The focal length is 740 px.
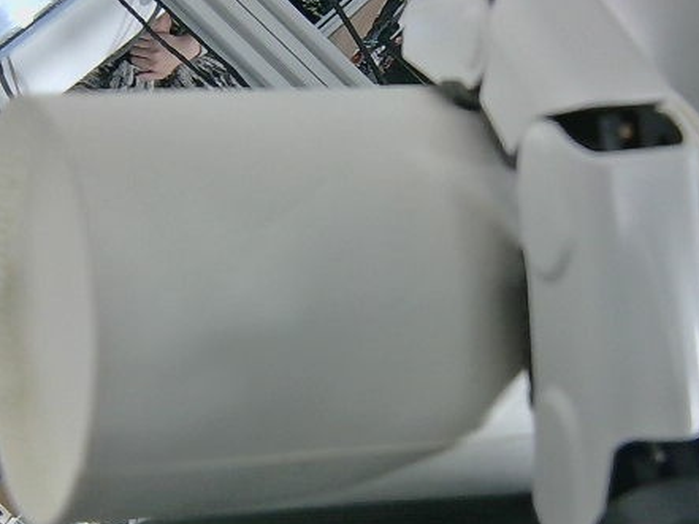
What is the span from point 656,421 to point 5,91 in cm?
113.5

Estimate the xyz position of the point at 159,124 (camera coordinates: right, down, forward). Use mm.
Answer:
(-25, -18, 96)

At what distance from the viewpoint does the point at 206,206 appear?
0.089 meters

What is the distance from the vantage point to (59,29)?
1050 millimetres

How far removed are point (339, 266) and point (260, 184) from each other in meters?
0.014

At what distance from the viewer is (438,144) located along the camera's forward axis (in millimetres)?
98

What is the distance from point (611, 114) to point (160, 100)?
0.189 feet

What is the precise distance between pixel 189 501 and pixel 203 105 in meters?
0.052

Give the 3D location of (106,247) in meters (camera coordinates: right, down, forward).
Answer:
(-0.028, -0.002, 0.086)

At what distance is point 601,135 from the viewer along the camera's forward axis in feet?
0.276

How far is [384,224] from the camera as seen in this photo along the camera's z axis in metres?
0.091

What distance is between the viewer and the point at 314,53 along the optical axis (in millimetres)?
537

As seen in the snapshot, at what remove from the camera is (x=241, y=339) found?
0.086 m

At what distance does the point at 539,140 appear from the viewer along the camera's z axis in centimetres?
8.5

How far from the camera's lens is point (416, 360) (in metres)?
0.091

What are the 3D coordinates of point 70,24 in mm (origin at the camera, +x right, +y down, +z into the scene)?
(-401, -342, 1069)

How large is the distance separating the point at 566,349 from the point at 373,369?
23 millimetres

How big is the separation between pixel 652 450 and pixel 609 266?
0.020m
